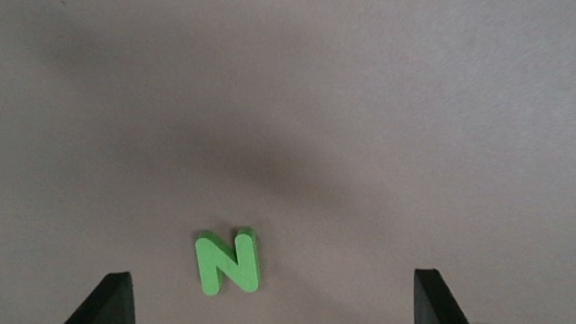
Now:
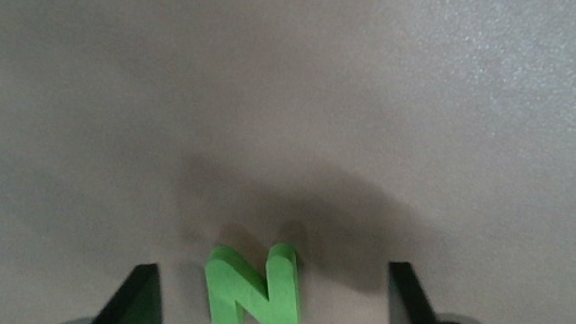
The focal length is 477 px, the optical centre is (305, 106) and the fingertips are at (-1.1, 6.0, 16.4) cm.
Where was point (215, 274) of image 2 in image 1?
[202, 248]
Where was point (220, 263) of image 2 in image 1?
[204, 240]
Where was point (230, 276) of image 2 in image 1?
[212, 249]
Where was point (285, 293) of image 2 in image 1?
[248, 260]
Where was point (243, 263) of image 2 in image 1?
[220, 240]
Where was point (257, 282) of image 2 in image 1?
[229, 252]
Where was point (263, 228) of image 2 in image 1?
[233, 214]
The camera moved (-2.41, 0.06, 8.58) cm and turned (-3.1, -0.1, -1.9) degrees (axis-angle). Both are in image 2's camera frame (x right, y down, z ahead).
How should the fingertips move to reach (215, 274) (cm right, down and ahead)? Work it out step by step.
Match in image 1: (202, 248)
Lens distortion: small
With the camera's turn undone = (202, 248) rotated by (3.1, 0.1, 1.9) degrees = (200, 217)
Parallax in y = 217 − 274 = -57 px
Pixels from centre = 217 − 106 = 111 px
Depth = (focal length × move down − pixels from centre × move ahead) / parallax = (477 × 0.06 − 111 × 8.58) / (-57) = (28.62 − 952.38) / (-57) = -923.76 / (-57) = 16.2 cm
Right of the camera = (x − centre x) × depth / focal length = (215 − 305) × 16.2 / 477 = -3.1 cm
Down from the camera = (y − centre y) × depth / focal length = (274 − 106) × 16.2 / 477 = 5.7 cm
Offset = (right, down, depth) − fingertips = (-3.1, 5.7, 16.2) − (-1.1, 6.0, 16.4) = (-2.0, -0.3, -0.2) cm
Between the fingers? yes
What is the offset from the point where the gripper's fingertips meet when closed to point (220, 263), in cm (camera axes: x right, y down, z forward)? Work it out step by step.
Match in image 1: (204, 240)
Lens distortion: small
With the camera's turn undone = (204, 240) rotated by (3.1, 0.1, 1.9) degrees = (202, 209)
Parallax in y = 209 − 263 = -54 px
Pixels from centre = 209 − 106 = 103 px
Depth = (focal length × move down − pixels from centre × move ahead) / parallax = (477 × 0.06 − 103 × 8.58) / (-54) = (28.62 − 883.74) / (-54) = -855.12 / (-54) = 15.8 cm
Right of the camera = (x − centre x) × depth / focal length = (220 − 305) × 15.8 / 477 = -2.8 cm
Down from the camera = (y − centre y) × depth / focal length = (263 − 106) × 15.8 / 477 = 5.2 cm
Offset = (right, down, depth) − fingertips = (-2.8, 5.2, 15.8) − (-1.1, 6.0, 16.4) = (-1.7, -0.8, -0.6) cm
Between the fingers? yes
